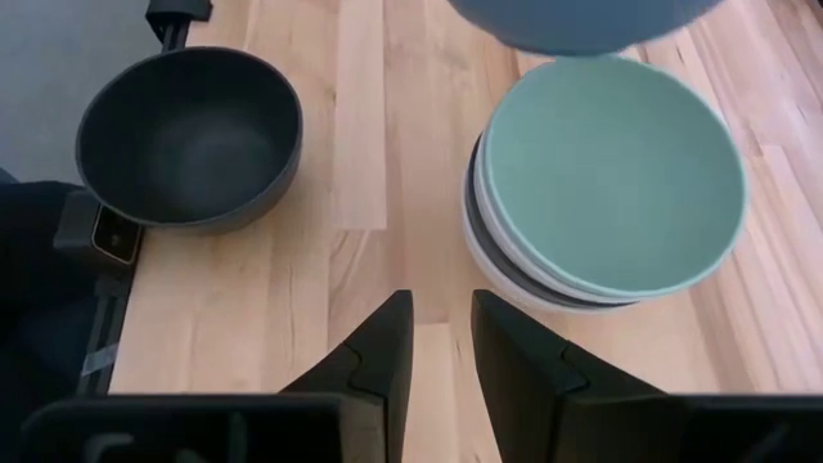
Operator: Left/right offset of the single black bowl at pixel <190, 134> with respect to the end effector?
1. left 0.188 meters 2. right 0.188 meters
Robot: 1. left 0.188 meters
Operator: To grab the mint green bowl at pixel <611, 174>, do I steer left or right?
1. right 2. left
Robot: 1. right
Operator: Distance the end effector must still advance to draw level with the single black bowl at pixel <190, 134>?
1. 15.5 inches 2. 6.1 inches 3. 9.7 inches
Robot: 3. 9.7 inches
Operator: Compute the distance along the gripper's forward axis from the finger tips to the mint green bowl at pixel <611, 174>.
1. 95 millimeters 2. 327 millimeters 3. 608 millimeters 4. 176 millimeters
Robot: 4. 176 millimeters
